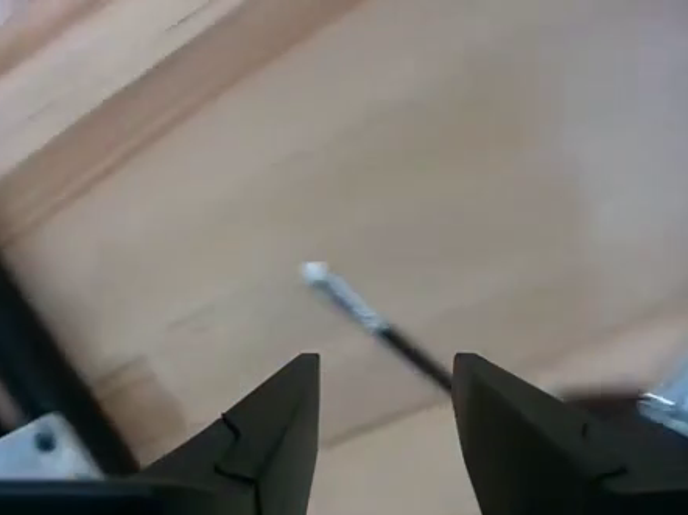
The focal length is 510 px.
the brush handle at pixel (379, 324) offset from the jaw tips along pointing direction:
0.09 metres.
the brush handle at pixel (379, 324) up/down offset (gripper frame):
Down: 0.03 metres.
